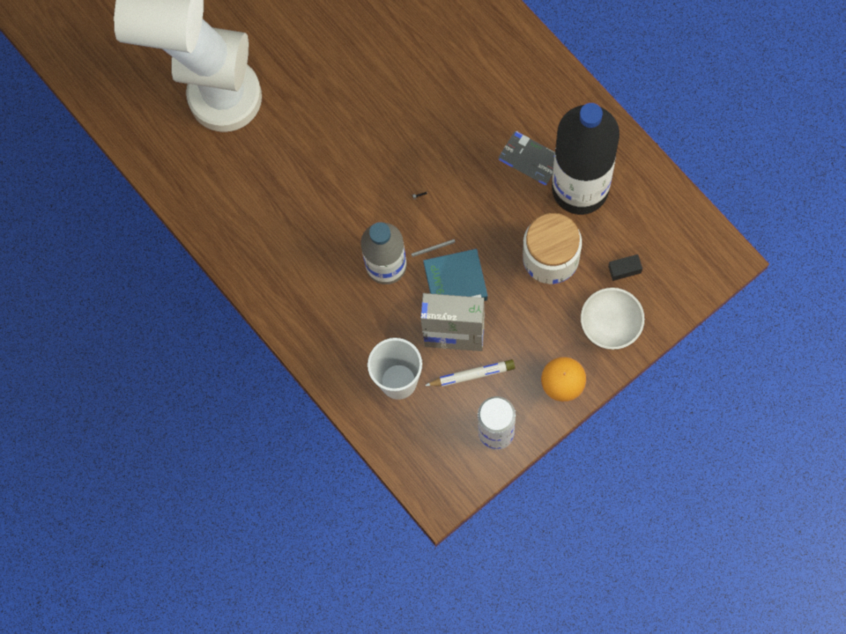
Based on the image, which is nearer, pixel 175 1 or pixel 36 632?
pixel 175 1

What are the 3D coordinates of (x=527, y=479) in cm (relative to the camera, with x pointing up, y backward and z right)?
(-30.7, -345.5, 19.7)

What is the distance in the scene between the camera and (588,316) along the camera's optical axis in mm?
2739

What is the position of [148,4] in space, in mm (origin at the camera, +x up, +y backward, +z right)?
(396, -2324, -348)

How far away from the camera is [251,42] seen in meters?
2.885

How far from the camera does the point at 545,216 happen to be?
268.9cm

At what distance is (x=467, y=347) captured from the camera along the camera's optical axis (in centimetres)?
272.5

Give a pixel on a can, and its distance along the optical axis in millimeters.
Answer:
[496, 423], 2577 millimeters

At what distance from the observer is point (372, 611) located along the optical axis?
340.1 cm

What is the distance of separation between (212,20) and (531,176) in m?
0.567

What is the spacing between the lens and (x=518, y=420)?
2.713m

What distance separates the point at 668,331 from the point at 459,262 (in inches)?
12.95

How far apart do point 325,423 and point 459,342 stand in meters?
0.844

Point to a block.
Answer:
[625, 267]

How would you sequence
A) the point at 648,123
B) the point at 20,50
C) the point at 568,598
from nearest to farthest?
the point at 20,50 → the point at 568,598 → the point at 648,123

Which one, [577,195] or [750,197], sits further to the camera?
[750,197]

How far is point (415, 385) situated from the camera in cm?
267.8

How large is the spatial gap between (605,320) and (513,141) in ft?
1.046

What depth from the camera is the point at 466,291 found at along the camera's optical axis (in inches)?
107.88
